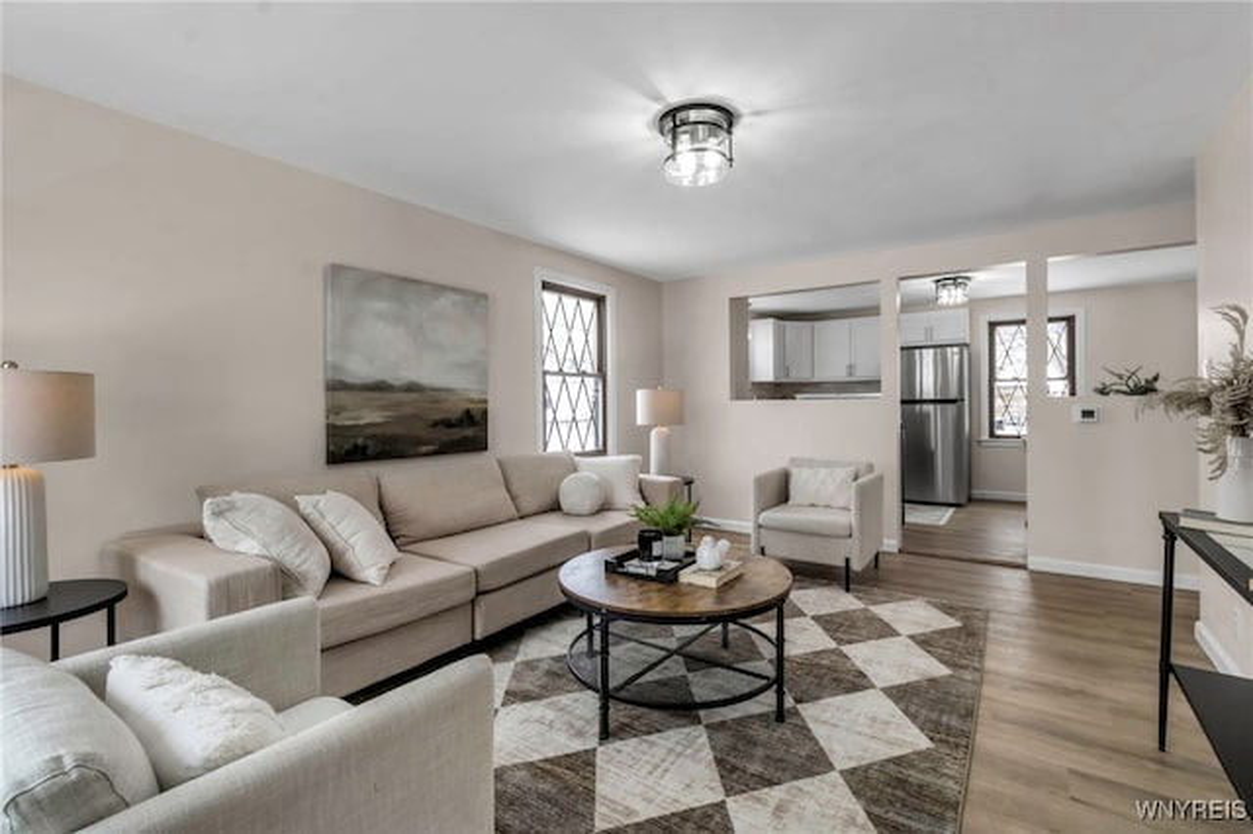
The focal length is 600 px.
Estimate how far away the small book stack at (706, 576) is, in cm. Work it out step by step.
Endpoints: (678, 579), (742, 571)
Real size ≈ 27.0 cm
Apparent size = √((742 − 678)² + (579 − 571)²) = 64 px
Distance = focal length × real size / apparent size = 600 × 27.0 / 64 = 253.1 cm
